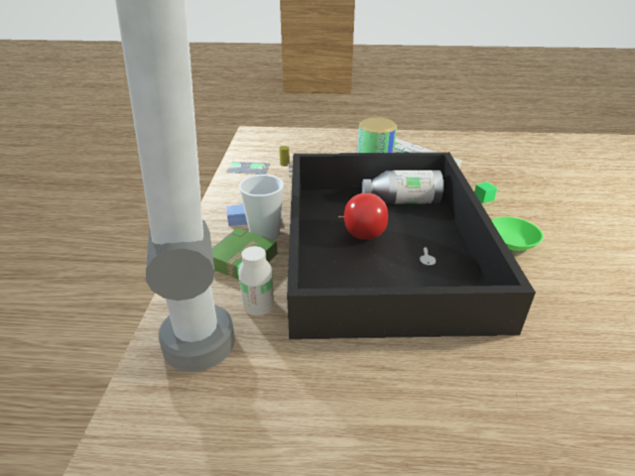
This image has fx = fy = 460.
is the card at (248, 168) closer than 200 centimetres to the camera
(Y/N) Y.
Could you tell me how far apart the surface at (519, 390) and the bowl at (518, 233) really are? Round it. 33 centimetres.
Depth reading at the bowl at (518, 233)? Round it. 78 centimetres.
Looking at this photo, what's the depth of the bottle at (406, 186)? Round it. 82 centimetres.
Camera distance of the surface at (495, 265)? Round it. 64 centimetres.
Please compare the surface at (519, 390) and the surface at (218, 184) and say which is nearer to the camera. The surface at (519, 390).
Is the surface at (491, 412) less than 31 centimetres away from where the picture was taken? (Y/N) N.
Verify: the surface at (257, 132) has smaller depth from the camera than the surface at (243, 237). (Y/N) N.
